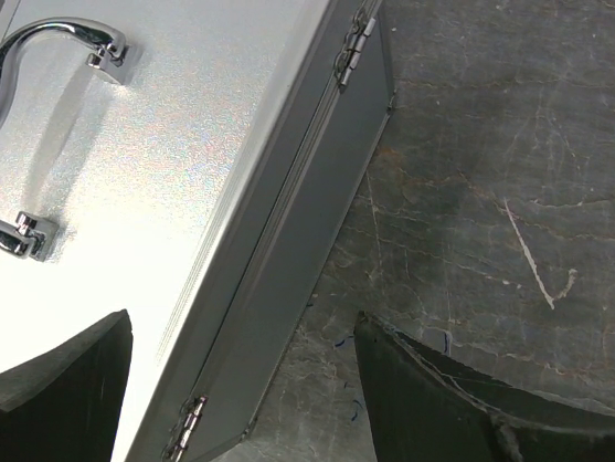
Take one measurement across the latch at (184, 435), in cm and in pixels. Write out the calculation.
Actual size ≈ 3.3 cm
Edge pixels: (173, 461), (202, 395)
Apparent size = √((202 - 173)² + (461 - 395)²) = 72 px
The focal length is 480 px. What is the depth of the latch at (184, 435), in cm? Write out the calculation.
Distance = focal length × actual size / apparent size = 480 × 3.3 / 72 = 22.0 cm
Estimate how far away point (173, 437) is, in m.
0.201
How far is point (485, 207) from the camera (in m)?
0.290
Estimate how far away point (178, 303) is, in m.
0.173
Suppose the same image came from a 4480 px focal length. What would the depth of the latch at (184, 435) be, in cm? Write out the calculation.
Distance = focal length × actual size / apparent size = 4480 × 3.3 / 72 = 205.3 cm
